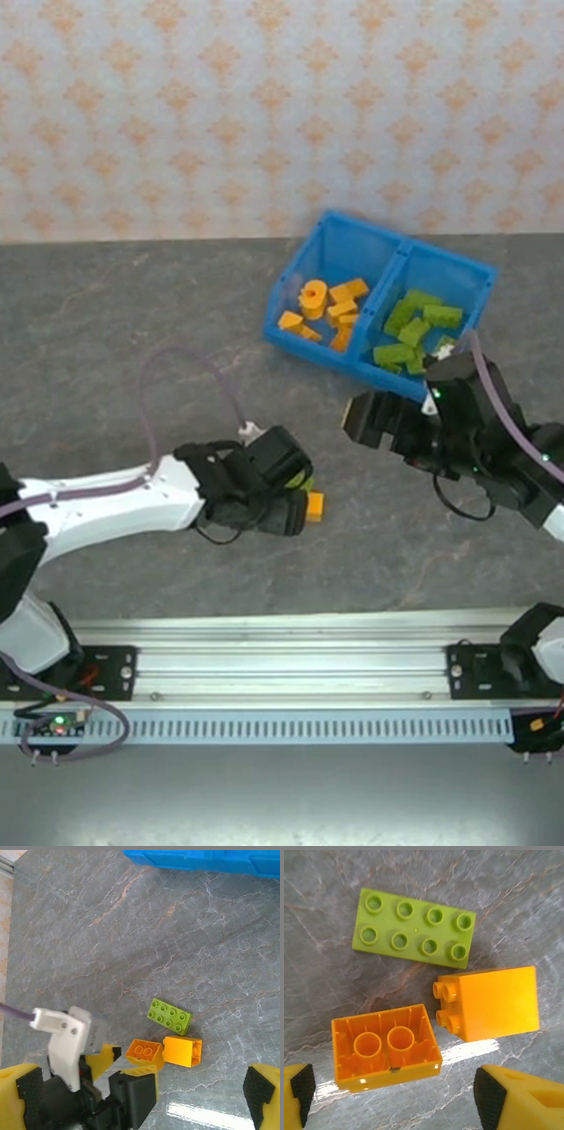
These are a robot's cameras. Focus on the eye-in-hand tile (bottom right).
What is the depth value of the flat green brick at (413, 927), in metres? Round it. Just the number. 0.12
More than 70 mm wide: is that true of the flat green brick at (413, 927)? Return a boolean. False
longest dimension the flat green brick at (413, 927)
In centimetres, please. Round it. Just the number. 6
